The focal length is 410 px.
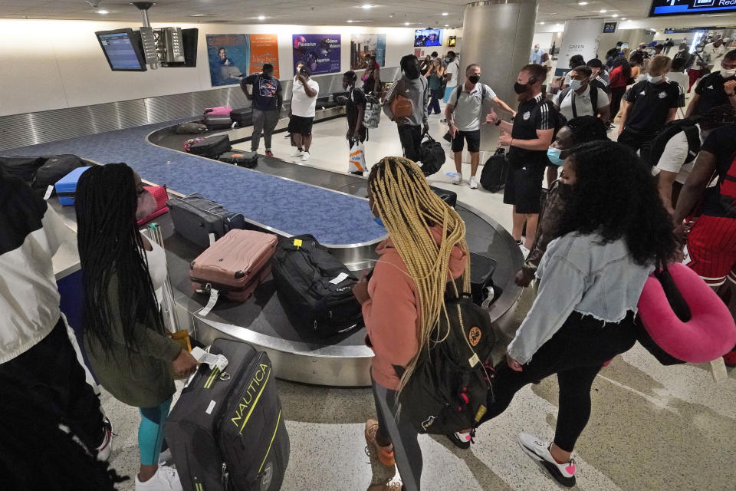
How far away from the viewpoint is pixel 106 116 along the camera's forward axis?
32.4ft

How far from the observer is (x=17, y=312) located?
1.53 meters

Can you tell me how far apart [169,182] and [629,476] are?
5881 mm

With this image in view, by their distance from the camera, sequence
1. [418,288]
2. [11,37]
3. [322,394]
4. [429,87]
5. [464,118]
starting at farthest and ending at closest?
[429,87] → [11,37] → [464,118] → [322,394] → [418,288]

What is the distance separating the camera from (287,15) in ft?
32.5

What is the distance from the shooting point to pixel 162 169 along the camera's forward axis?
6.30 metres

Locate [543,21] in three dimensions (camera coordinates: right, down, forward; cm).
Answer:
(715, -912, 1659)

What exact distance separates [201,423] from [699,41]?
35533 millimetres

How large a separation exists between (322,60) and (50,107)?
9.55 m

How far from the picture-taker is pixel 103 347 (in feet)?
5.30

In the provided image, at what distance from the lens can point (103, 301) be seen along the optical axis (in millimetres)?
1520

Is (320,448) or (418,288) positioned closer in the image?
(418,288)

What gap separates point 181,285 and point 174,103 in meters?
9.59

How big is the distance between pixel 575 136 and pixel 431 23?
595 inches

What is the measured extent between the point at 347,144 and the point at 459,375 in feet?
28.6

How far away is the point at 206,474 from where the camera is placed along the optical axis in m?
1.69

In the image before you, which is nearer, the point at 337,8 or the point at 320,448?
the point at 320,448

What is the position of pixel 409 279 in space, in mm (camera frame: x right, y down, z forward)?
(139, 115, 1375)

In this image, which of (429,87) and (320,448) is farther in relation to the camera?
(429,87)

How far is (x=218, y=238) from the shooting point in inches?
157

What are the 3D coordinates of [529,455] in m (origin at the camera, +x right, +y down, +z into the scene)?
(0.91, 1.19, 2.30)

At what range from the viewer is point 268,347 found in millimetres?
2779

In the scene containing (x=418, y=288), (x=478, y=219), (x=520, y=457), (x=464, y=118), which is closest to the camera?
(x=418, y=288)
